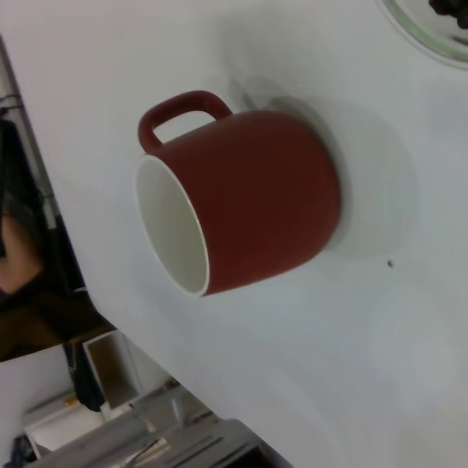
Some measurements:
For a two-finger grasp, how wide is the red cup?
11.0 centimetres
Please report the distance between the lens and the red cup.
28.8 centimetres
